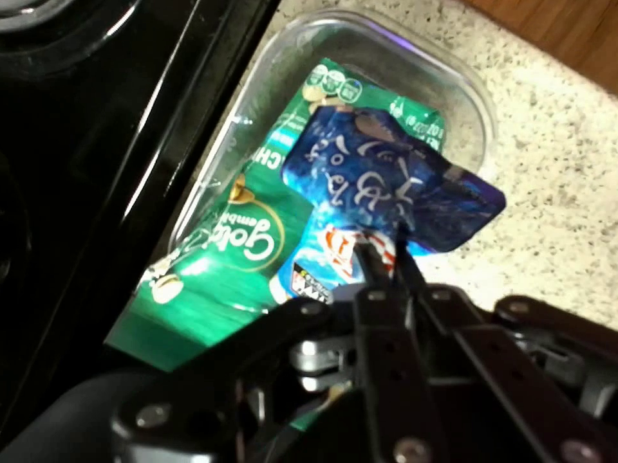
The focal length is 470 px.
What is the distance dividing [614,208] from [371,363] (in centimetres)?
27.8

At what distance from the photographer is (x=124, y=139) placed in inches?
11.53

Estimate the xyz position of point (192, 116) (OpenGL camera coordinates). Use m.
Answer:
(-0.073, 0.072, -0.293)

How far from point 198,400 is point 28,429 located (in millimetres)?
301

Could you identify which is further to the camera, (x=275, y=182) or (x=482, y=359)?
(x=275, y=182)

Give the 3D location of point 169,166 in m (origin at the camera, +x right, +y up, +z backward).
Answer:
(-0.090, 0.042, -0.303)

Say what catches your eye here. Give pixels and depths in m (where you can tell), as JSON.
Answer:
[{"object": "stove", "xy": [78, 212], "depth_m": 0.311}, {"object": "crumpled dark blue packet", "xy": [335, 161]}]

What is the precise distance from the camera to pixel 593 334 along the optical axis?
0.111 m

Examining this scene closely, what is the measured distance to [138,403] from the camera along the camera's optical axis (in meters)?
0.088

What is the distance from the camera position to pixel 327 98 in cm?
26.2

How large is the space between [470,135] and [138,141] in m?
0.210

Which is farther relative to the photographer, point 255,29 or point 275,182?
point 255,29

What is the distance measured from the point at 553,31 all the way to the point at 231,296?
1057 millimetres

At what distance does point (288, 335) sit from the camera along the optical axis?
0.110m

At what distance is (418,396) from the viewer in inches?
3.29

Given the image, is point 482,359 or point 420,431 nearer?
point 420,431

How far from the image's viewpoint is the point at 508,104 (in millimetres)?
298

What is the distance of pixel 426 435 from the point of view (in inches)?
2.86
